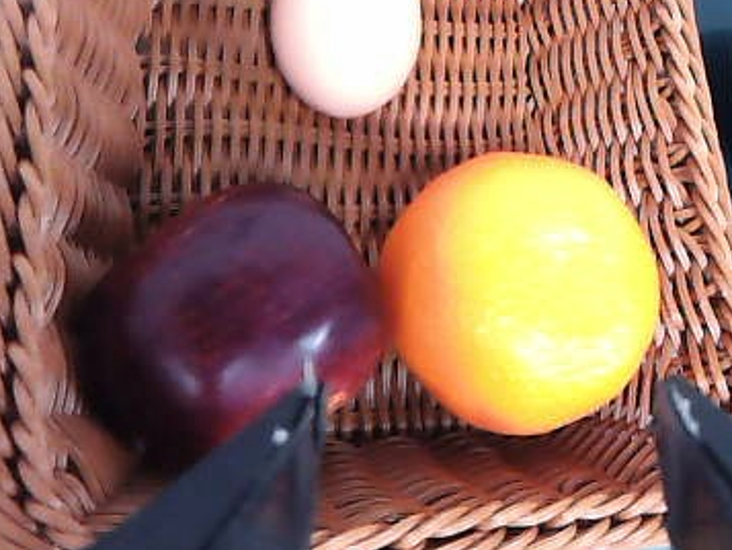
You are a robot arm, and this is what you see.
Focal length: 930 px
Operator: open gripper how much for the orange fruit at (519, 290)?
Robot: around 7.2 centimeters
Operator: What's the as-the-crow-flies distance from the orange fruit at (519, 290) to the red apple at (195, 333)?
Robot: around 7.8 centimeters
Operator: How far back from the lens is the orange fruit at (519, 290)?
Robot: around 23.4 centimeters
